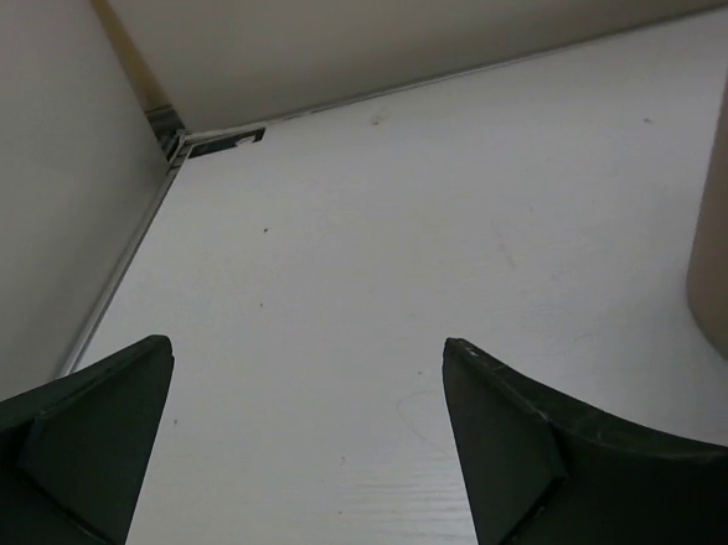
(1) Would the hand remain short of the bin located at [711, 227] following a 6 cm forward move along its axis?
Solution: yes
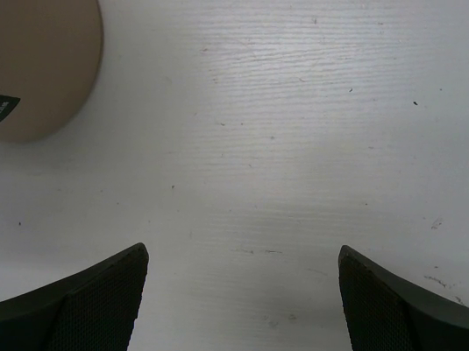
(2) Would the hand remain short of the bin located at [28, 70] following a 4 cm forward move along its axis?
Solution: yes
